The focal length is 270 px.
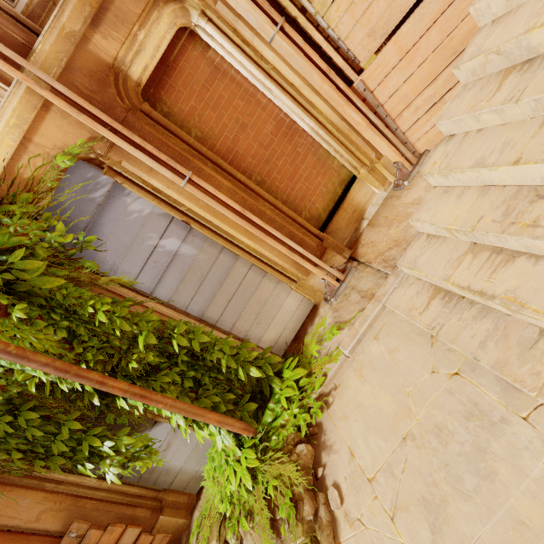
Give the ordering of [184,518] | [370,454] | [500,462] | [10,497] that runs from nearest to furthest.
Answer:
[500,462], [370,454], [10,497], [184,518]

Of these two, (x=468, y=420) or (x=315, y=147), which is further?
(x=315, y=147)

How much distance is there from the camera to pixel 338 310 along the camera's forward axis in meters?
4.25

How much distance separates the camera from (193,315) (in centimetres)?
423

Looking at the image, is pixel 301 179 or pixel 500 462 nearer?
pixel 500 462

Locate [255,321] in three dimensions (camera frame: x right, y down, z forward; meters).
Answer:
(-0.28, 0.83, 4.61)

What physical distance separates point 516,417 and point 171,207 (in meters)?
4.15

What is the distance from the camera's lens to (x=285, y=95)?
391 cm

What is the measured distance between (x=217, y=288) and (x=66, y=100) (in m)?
2.90

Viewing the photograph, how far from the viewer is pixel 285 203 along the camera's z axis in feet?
14.9

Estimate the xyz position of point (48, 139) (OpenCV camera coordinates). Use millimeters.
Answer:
(-2535, -1503, 3092)

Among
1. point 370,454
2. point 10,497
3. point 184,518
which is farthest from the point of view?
point 184,518

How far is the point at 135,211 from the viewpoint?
373cm

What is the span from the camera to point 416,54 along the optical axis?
3.53 meters

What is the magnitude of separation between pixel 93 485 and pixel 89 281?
331cm

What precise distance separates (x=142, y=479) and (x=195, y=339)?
285 cm

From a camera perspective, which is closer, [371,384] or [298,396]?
[371,384]

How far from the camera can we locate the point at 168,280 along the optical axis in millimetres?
4051

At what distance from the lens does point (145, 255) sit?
388 cm

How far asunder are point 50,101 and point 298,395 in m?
4.69

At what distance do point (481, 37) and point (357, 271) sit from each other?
2.91 meters

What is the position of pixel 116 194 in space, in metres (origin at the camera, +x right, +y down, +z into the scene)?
(-2.06, -1.02, 3.62)

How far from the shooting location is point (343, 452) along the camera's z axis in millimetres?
3064
